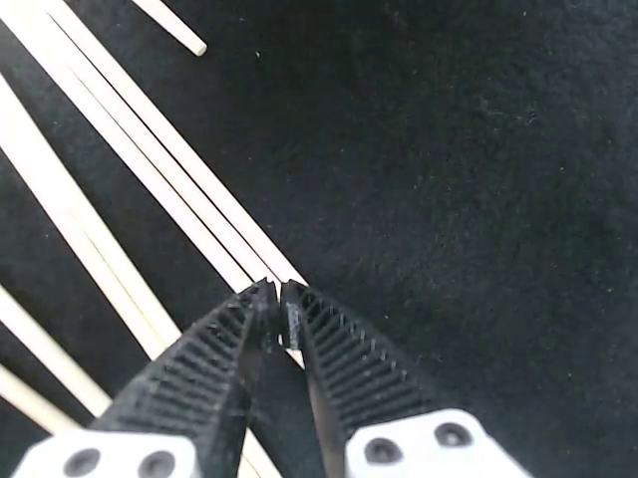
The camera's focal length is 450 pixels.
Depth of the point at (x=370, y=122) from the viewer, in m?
About 0.148 metres.

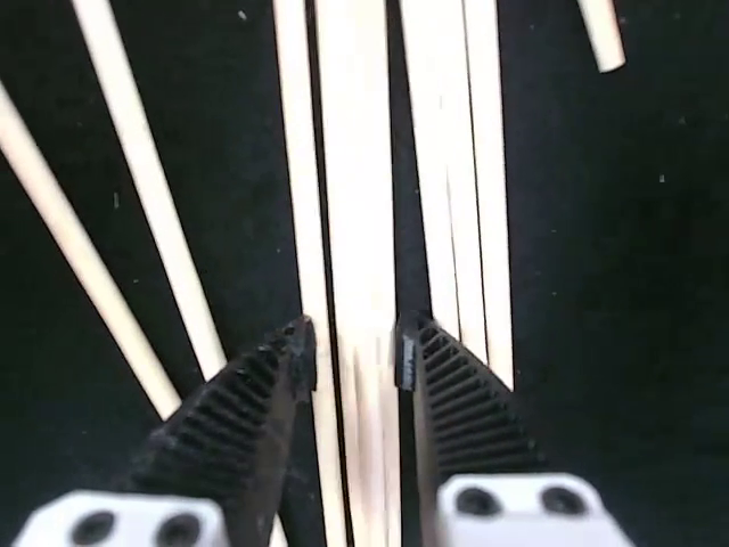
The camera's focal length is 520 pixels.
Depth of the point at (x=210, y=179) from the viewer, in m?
About 0.109 metres.

